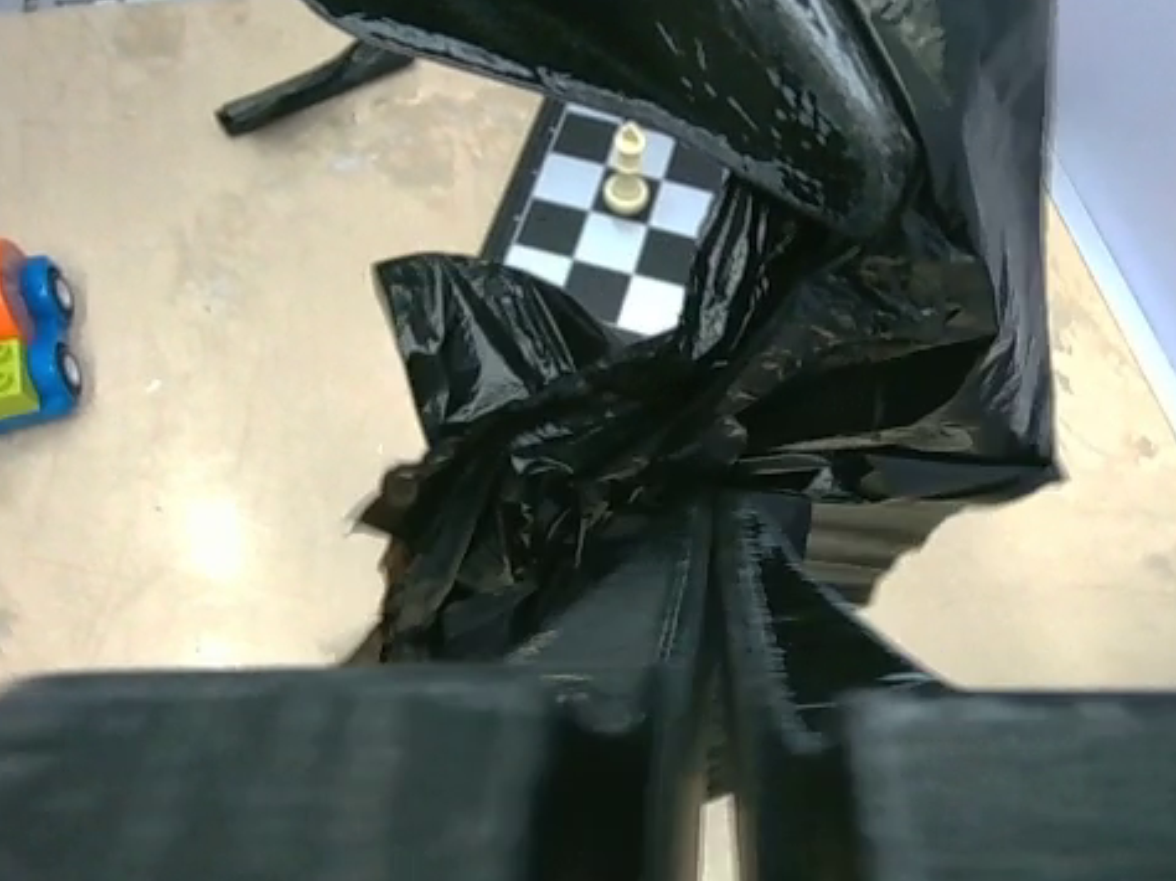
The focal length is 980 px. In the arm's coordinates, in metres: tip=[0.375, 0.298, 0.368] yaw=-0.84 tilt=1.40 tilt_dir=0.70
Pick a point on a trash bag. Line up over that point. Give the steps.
Trash bag: pixel (854, 356)
Going straight down, the gripper lands at: (712, 507)
Offset right in the image: about 0.009 m
Offset up in the image: about 0.000 m
Image right, in the arm's axes = (cos(yaw), sin(yaw)) = (cos(-0.84), sin(-0.84)) = (0.667, -0.745)
Image up, in the arm's axes = (-sin(yaw), cos(yaw)) = (0.745, 0.667)
Move = offset right * image right + offset up * image up = 0.009 * (0.667, -0.745) + 0.000 * (0.745, 0.667) = (0.006, -0.007) m
New position = tip + move = (0.375, 0.298) + (0.006, -0.007) = (0.381, 0.291) m
Distance to move = sqrt(0.006^2 + (-0.007)^2) = 0.009 m
Already lined up (within 0.02 m)? 0.009 < 0.02, so yes
